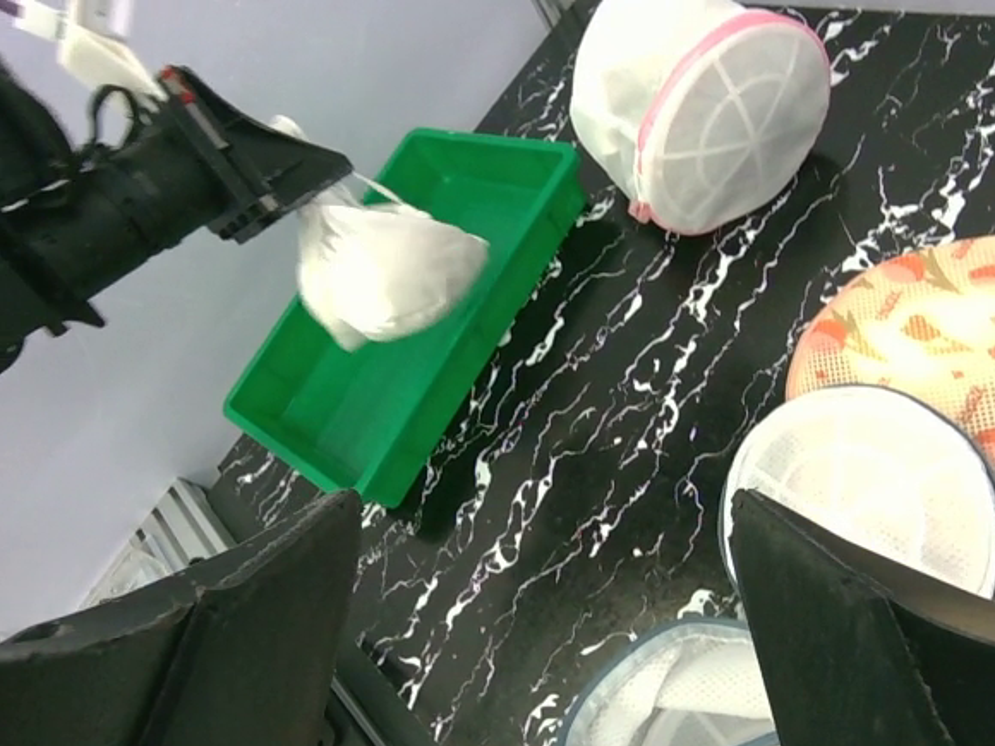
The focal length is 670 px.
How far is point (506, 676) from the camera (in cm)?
47.9
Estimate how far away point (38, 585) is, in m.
0.72
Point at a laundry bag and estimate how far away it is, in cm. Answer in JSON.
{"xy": [700, 95], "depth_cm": 44.9}
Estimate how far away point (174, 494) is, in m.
0.76
